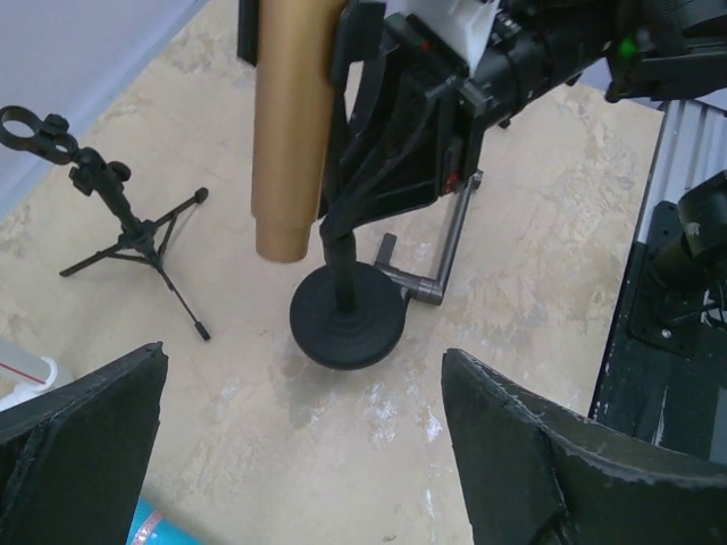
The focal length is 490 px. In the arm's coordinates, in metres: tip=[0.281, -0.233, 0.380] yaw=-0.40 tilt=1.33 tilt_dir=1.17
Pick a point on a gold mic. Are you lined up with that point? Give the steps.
Gold mic: pixel (281, 65)
Going straight down, the gripper lands at: (325, 480)
Error right in the image ≈ -0.009 m
Error up in the image ≈ 0.105 m
Image right, in the arm's axes = (cos(yaw), sin(yaw)) = (cos(-0.40), sin(-0.40)) = (0.921, -0.389)
Image up, in the arm's axes = (-sin(yaw), cos(yaw)) = (0.389, 0.921)
Move = error right * image right + error up * image up = -0.009 * (0.921, -0.389) + 0.105 * (0.389, 0.921) = (0.033, 0.100) m
Goal = tip + move = (0.281, -0.233) + (0.033, 0.100) = (0.314, -0.133) m
Length of the move = sqrt(0.033^2 + 0.100^2) = 0.105 m
Lined up (within 0.02 m)? 0.105 >= 0.02, so no
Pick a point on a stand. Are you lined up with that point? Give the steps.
Stand: pixel (100, 176)
Going straight down, the gripper lands at: (325, 480)
Error right in the image ≈ -0.185 m
Error up in the image ≈ 0.218 m
Image right, in the arm's axes = (cos(yaw), sin(yaw)) = (cos(-0.40), sin(-0.40)) = (0.921, -0.389)
Image up, in the arm's axes = (-sin(yaw), cos(yaw)) = (0.389, 0.921)
Move = error right * image right + error up * image up = -0.185 * (0.921, -0.389) + 0.218 * (0.389, 0.921) = (-0.086, 0.273) m
Goal = tip + move = (0.281, -0.233) + (-0.086, 0.273) = (0.195, 0.040) m
Length of the move = sqrt((-0.086)^2 + 0.273^2) = 0.286 m
Lined up (within 0.02 m)? 0.286 >= 0.02, so no
